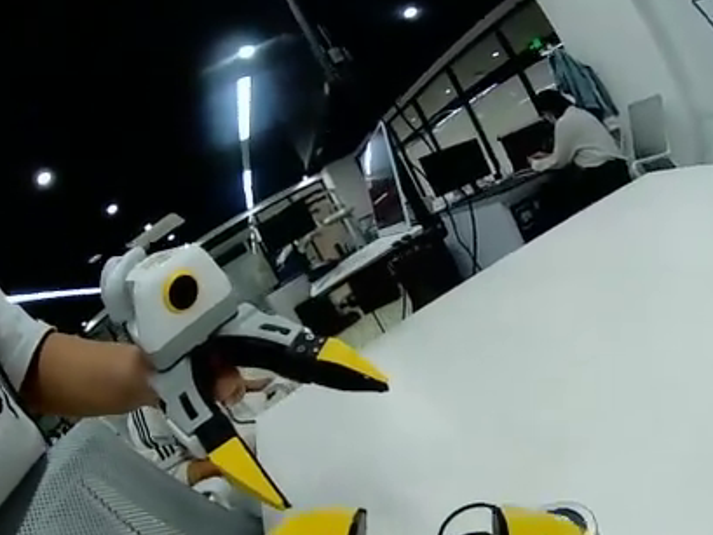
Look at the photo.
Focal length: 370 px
(1) the surface at (476, 316) further than 100 cm from cam
Solution: No
(2) what is distance of the surface at (185, 100) to the camera
Solution: 277.7 cm
(3) How far is the surface at (555, 67) from me, looking through this camera?
Solution: 195.8 cm
(4) Which is closer to where the photo was taken from, the surface at (490, 387) or the surface at (298, 427)?
Solution: The surface at (490, 387)
(5) how far apart the surface at (293, 340) and the surface at (185, 100)
Solution: 332.7 cm
